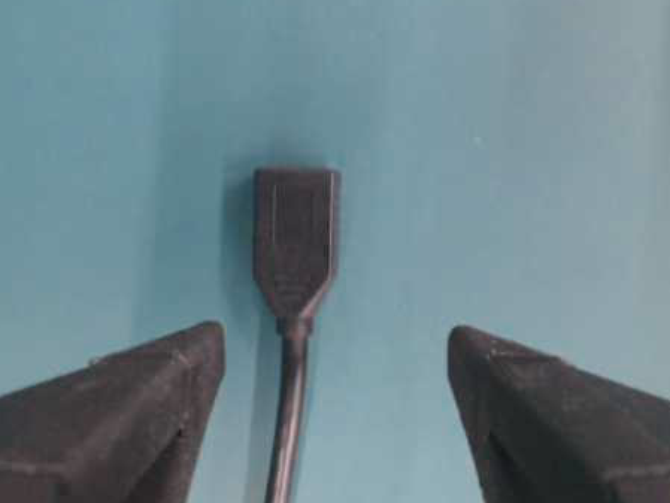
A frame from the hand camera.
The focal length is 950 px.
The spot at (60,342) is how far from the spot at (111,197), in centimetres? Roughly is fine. Roughly 4 cm.
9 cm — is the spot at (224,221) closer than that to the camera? no
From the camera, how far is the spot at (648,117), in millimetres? The camera is 228 mm from the spot at (648,117).
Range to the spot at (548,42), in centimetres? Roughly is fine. It's about 22 cm away.
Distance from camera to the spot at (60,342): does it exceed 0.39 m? no
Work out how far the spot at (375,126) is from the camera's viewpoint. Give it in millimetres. It's about 224 mm away.
